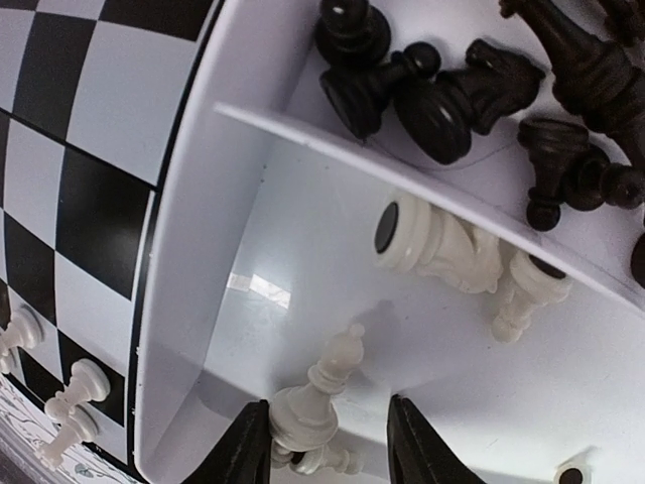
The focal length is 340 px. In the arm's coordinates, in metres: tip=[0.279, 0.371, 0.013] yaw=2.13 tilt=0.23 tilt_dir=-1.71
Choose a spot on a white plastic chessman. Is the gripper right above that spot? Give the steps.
White plastic chessman: at (320, 388)
Spot straight below the gripper: (328, 416)
Error right in the picture: about 0.000 m
Error up in the picture: about 0.017 m
Picture right, in the arm's axes = (cos(yaw), sin(yaw)) = (cos(2.13), sin(2.13)) = (-0.531, 0.848)
Picture up, in the arm's axes = (-sin(yaw), cos(yaw)) = (-0.848, -0.531)
Move = error right * picture right + error up * picture up = 0.000 * (-0.531, 0.848) + 0.017 * (-0.848, -0.531) = (-0.014, -0.009) m
Goal = tip + move = (0.279, 0.371) + (-0.014, -0.009) = (0.265, 0.362) m
Length of the move = sqrt((-0.014)^2 + (-0.009)^2) = 0.017 m
Lined up (within 0.02 m)? 0.017 < 0.02, so yes
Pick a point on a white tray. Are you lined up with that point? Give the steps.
White tray: at (202, 252)
Spot straight below the gripper: (328, 416)
Error right in the picture: about -0.021 m
Error up in the picture: about 0.057 m
Picture right, in the arm's axes = (cos(yaw), sin(yaw)) = (cos(2.13), sin(2.13)) = (-0.531, 0.848)
Picture up, in the arm's axes = (-sin(yaw), cos(yaw)) = (-0.848, -0.531)
Move = error right * picture right + error up * picture up = -0.021 * (-0.531, 0.848) + 0.057 * (-0.848, -0.531) = (-0.037, -0.048) m
Goal = tip + move = (0.279, 0.371) + (-0.037, -0.048) = (0.242, 0.323) m
Length of the move = sqrt((-0.037)^2 + (-0.048)^2) = 0.061 m
Lined up (within 0.02 m)? 0.061 >= 0.02, so no
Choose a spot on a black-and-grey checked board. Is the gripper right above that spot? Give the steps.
Black-and-grey checked board: at (91, 101)
Spot straight below the gripper: (328, 416)
Error right in the picture: about -0.053 m
Error up in the picture: about 0.091 m
Picture right, in the arm's axes = (cos(yaw), sin(yaw)) = (cos(2.13), sin(2.13)) = (-0.531, 0.848)
Picture up, in the arm's axes = (-sin(yaw), cos(yaw)) = (-0.848, -0.531)
Move = error right * picture right + error up * picture up = -0.053 * (-0.531, 0.848) + 0.091 * (-0.848, -0.531) = (-0.049, -0.093) m
Goal = tip + move = (0.279, 0.371) + (-0.049, -0.093) = (0.230, 0.278) m
Length of the move = sqrt((-0.049)^2 + (-0.093)^2) = 0.105 m
Lined up (within 0.02 m)? 0.105 >= 0.02, so no
